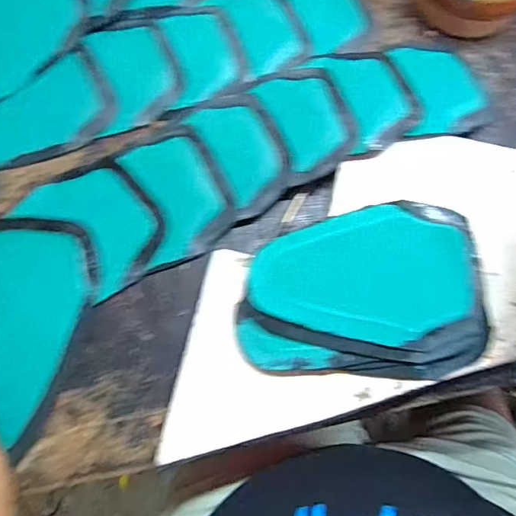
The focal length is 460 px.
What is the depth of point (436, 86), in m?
0.379
